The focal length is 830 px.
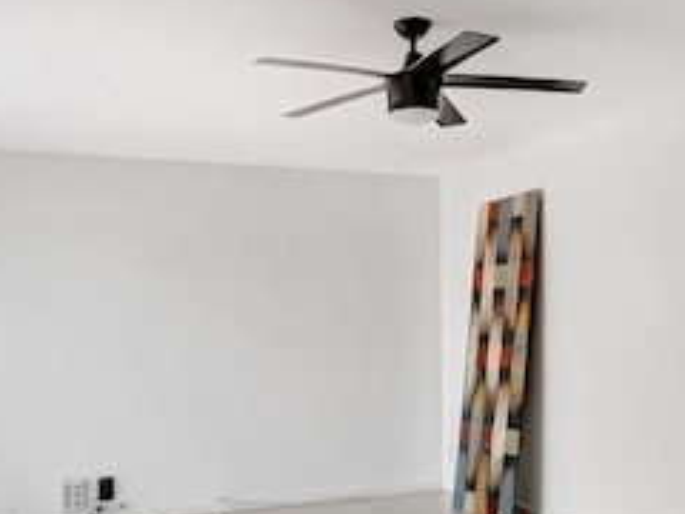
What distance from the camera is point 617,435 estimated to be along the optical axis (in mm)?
4638

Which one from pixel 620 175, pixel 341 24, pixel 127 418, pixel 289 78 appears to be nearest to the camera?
pixel 341 24

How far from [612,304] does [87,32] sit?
3098 millimetres

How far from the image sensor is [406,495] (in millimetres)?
6211

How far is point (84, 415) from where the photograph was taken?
5507mm

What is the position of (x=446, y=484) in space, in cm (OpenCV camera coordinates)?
(84, 183, 643)

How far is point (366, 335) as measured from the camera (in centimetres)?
629

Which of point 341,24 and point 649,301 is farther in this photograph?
point 649,301

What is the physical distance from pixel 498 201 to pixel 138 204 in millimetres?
2461

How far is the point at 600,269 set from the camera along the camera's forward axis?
485cm

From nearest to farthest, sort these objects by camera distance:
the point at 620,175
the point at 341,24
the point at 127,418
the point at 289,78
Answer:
the point at 341,24 → the point at 289,78 → the point at 620,175 → the point at 127,418

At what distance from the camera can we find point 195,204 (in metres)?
5.91

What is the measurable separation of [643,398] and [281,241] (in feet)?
9.28

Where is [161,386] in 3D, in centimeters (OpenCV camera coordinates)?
(-123, 91, 570)

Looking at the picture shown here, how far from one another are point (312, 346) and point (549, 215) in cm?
198

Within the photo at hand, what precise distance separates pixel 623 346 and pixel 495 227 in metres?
1.46

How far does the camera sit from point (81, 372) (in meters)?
5.53

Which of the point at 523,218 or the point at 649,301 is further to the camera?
the point at 523,218

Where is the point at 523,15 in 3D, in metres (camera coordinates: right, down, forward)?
(0.70, -0.91, 3.25)

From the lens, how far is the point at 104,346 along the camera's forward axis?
5.59 meters

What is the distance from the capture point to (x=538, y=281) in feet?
17.7

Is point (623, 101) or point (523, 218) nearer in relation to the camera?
point (623, 101)

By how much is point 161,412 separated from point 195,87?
2.46 meters
